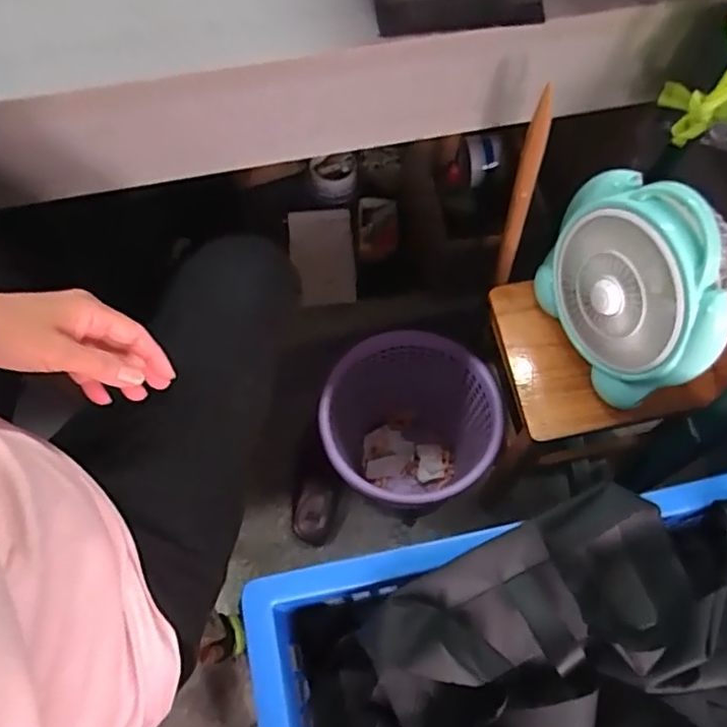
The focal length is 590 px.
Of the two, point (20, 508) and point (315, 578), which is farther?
point (315, 578)

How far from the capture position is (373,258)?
3.527 feet

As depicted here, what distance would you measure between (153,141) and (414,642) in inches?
20.33

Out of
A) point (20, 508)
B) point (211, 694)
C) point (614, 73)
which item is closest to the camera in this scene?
point (20, 508)

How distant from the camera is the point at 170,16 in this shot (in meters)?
0.649

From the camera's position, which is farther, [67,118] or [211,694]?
[211,694]

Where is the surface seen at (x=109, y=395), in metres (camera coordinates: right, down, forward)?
(-0.209, 0.029, 0.510)

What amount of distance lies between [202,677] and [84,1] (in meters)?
0.960

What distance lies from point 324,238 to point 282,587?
0.723 m

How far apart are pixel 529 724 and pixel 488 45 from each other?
0.622m

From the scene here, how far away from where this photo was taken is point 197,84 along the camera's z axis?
22.22 inches

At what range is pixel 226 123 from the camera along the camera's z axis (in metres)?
0.598

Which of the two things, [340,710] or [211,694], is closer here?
[340,710]

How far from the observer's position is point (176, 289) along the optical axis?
585 mm

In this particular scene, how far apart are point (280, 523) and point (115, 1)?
81.7 cm

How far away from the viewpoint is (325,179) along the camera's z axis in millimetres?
1091

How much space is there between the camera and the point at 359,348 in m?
0.970

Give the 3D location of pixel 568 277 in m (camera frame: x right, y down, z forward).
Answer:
(0.256, -0.104, 0.730)

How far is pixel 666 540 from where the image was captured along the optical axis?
1.695 ft

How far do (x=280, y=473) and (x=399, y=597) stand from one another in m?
0.629

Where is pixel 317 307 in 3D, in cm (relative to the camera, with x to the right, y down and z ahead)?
(-7.6, -9.3, 106.8)

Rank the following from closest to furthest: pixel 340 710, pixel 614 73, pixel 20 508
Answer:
pixel 20 508, pixel 340 710, pixel 614 73

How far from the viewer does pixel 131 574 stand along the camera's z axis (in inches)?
17.13
